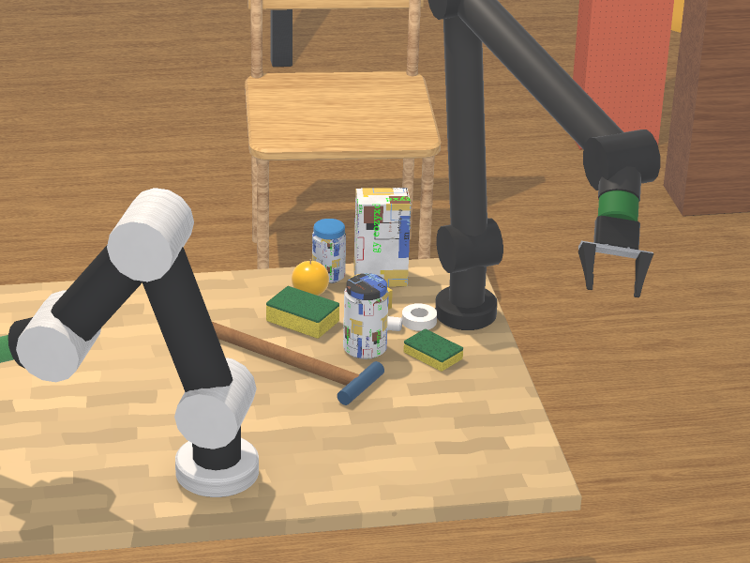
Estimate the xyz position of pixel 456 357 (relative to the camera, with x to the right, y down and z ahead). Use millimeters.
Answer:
(141, 131, 3405)

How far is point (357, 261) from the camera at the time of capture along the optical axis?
3.599 m

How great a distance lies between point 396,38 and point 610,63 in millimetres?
966

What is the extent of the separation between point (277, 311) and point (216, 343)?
1.667ft

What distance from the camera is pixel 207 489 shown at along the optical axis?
10.021ft

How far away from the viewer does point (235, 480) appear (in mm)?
3056

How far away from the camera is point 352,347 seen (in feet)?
11.183

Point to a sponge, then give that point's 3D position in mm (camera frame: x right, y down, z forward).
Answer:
[303, 311], at (-127, 54, 3474)

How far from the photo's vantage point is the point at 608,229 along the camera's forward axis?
9.906 feet

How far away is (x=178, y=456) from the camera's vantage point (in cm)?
309.7

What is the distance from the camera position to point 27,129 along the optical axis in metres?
5.523

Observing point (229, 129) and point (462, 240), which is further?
point (229, 129)

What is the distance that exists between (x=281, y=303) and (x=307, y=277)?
8.5cm

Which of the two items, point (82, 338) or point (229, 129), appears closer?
point (82, 338)

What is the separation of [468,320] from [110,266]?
807 millimetres

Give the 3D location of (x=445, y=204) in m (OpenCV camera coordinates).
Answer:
(0.188, -0.205, 5.209)

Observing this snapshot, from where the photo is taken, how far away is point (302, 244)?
5.003 m

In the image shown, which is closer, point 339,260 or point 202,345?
point 202,345
